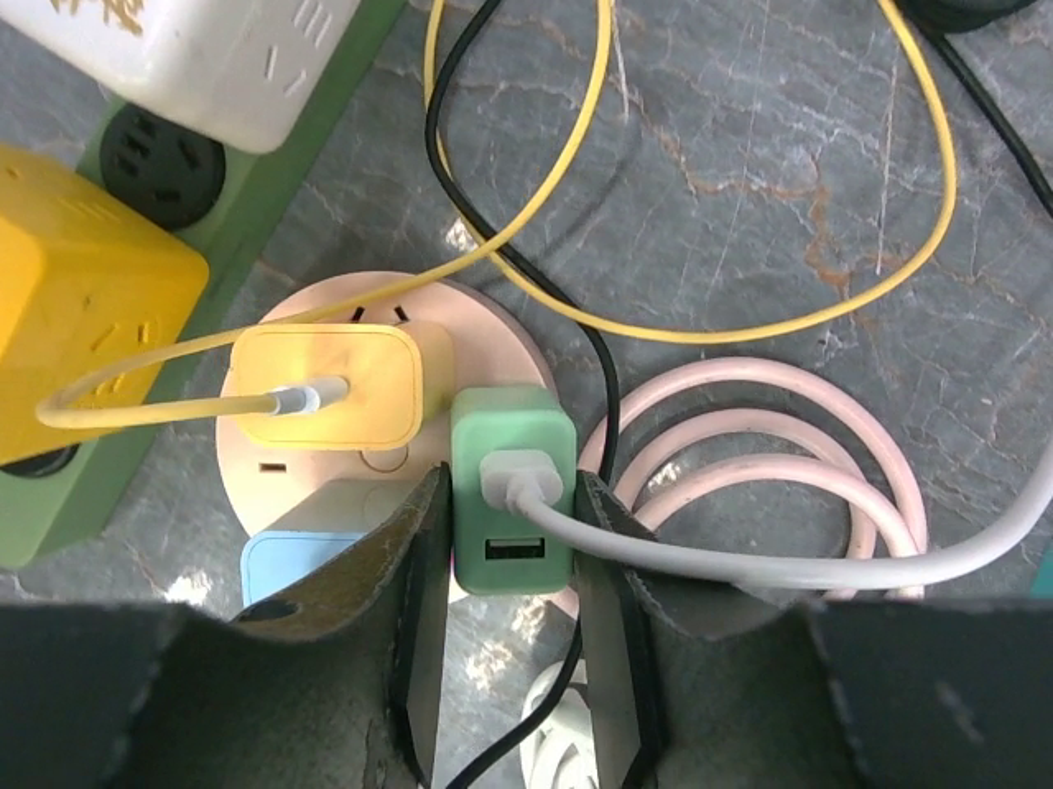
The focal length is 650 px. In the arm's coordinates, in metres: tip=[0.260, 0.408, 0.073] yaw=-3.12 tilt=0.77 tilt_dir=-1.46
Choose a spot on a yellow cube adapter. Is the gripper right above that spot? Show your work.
Yellow cube adapter: pixel (397, 369)
Going straight down, the gripper lands at: (515, 485)
Gap right in the image ≈ -0.023 m
Gap up in the image ≈ 0.028 m
Image right, in the arm's axes = (cos(yaw), sin(yaw)) = (cos(-3.12), sin(-3.12)) = (-1.000, -0.022)
Image up, in the arm's axes = (-sin(yaw), cos(yaw)) = (0.022, -1.000)
Move = gap right · image right + gap up · image up = -0.023 · (-1.000, -0.022) + 0.028 · (0.022, -1.000) = (0.024, -0.027) m
New position = tip + move = (0.260, 0.408) + (0.024, -0.027) = (0.284, 0.381) m
Distance to move = √(0.024² + (-0.027)²) = 0.036 m
Lined up (within 0.02 m)? 0.036 ≥ 0.02, so no
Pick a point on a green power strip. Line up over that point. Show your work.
Green power strip: pixel (63, 508)
Going straight down, the gripper lands at: (515, 485)
Gap right in the image ≈ -0.145 m
Gap up in the image ≈ -0.019 m
Image right, in the arm's axes = (cos(yaw), sin(yaw)) = (cos(-3.12), sin(-3.12)) = (-1.000, -0.022)
Image up, in the arm's axes = (-sin(yaw), cos(yaw)) = (0.022, -1.000)
Move = gap right · image right + gap up · image up = -0.145 · (-1.000, -0.022) + (-0.019) · (0.022, -1.000) = (0.145, 0.022) m
New position = tip + move = (0.260, 0.408) + (0.145, 0.022) = (0.405, 0.430) m
Distance to move = √(0.145² + 0.022²) = 0.147 m
Lined up before the move (within 0.02 m)? 0.147 ≥ 0.02, so no
